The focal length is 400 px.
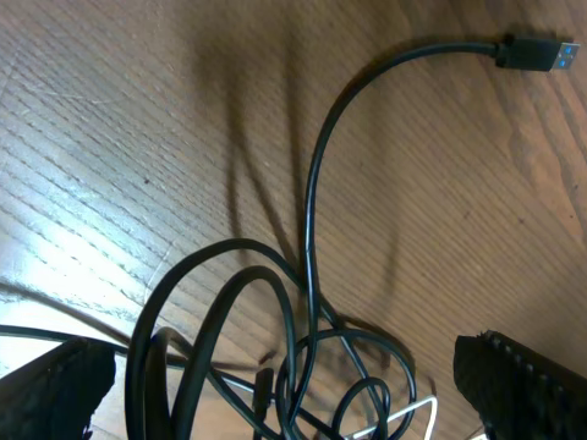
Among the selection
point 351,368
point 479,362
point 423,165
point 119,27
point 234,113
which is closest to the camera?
point 479,362

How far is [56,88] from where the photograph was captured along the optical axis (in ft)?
0.492

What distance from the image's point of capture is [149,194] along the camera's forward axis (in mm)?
173

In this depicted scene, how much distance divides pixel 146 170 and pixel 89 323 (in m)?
0.082

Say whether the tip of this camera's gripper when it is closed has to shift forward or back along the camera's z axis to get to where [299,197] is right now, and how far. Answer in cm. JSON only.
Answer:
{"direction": "forward", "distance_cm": 9.6}

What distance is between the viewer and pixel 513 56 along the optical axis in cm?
18.9

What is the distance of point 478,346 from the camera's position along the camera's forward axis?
89mm

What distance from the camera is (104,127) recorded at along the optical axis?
159 mm

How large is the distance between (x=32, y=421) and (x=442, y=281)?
21.2cm

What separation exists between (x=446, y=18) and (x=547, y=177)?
4.34 inches

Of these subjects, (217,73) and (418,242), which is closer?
(217,73)

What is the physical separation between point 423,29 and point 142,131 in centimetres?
13.0

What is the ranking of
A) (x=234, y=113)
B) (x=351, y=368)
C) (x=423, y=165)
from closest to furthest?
1. (x=234, y=113)
2. (x=423, y=165)
3. (x=351, y=368)

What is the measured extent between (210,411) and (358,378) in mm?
91

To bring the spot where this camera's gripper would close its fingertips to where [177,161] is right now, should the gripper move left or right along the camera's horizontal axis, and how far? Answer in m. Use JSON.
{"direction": "left", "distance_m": 0.047}

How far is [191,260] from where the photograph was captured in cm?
18.8

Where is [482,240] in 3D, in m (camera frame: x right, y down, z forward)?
(0.108, 0.012, 0.230)

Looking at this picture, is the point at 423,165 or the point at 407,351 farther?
the point at 407,351

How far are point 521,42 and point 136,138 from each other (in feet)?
0.593

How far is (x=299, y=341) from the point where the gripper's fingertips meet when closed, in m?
0.131

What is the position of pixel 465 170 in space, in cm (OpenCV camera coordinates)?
(9.0, -2.6, 21.0)

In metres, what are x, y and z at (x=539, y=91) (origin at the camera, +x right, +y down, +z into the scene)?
(0.125, -0.066, 0.203)

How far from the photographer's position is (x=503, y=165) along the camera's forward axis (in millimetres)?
214

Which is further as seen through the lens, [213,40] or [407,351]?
[407,351]

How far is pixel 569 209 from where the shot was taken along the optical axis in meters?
0.238

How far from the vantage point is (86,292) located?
0.600 ft

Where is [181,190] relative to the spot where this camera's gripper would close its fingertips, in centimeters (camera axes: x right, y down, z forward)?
(-4.7, -4.7, 8.1)
